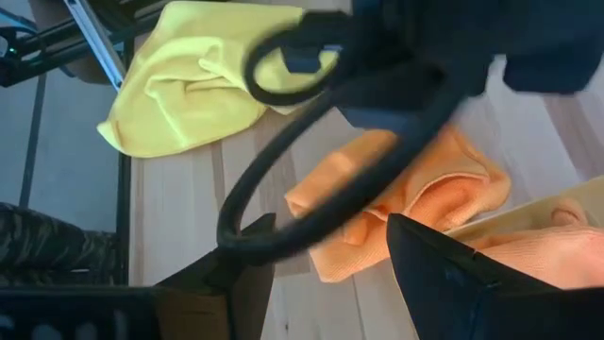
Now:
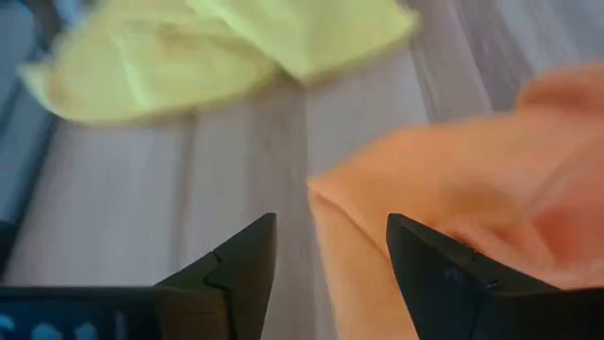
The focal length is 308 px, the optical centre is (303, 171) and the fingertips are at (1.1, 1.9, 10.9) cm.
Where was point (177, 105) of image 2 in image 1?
[206, 139]
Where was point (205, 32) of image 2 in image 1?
[213, 84]
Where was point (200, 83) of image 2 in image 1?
[218, 123]
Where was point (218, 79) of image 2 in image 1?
[230, 119]
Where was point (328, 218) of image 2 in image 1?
[302, 215]
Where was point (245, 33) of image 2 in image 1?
[241, 86]
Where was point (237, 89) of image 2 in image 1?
[244, 126]
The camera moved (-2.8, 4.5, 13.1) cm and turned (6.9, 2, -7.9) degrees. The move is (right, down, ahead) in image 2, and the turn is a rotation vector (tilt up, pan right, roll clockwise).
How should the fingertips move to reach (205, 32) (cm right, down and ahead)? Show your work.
Same point in image 1: (213, 84)
Lens distortion: small
Corrected for the turn = (213, 84) rotated by (-6.9, -2, 7.9) degrees = (214, 110)
Parallax in y = 110 − 32 = 78 px
Pixels from centre = 110 − 171 = -61 px
Depth = (focal length × move down − pixels from centre × move ahead) / parallax = (308 × 4.5 − (-61) × 13.1) / 78 = (1386 − (-799.1)) / 78 = 2185.1 / 78 = 28.0 cm
Right of the camera = (x − centre x) × depth / focal length = (205 − 303) × 28.0 / 308 = -8.9 cm
Down from the camera = (y − centre y) × depth / focal length = (32 − 171) × 28.0 / 308 = -12.6 cm
From the fingertips = (right, down, depth) − fingertips = (-8.9, -12.6, 28.0) − (1.1, 1.9, 10.9) = (-10.0, -14.5, 17.1) cm
Between the fingers? no
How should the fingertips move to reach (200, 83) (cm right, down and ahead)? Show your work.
Same point in image 1: (218, 123)
Lens distortion: small
Corrected for the turn = (218, 123) rotated by (-6.9, -2, 7.9) degrees = (212, 148)
Parallax in y = 148 − 83 = 65 px
Pixels from centre = 148 − 171 = -23 px
Depth = (focal length × move down − pixels from centre × move ahead) / parallax = (308 × 4.5 − (-23) × 13.1) / 65 = (1386 − (-301.3)) / 65 = 1687.3 / 65 = 26.0 cm
Right of the camera = (x − centre x) × depth / focal length = (200 − 303) × 26.0 / 308 = -8.7 cm
Down from the camera = (y − centre y) × depth / focal length = (83 − 171) × 26.0 / 308 = -7.4 cm
From the fingertips = (right, down, depth) − fingertips = (-8.7, -7.4, 26.0) − (1.1, 1.9, 10.9) = (-9.8, -9.3, 15.1) cm
Between the fingers? no
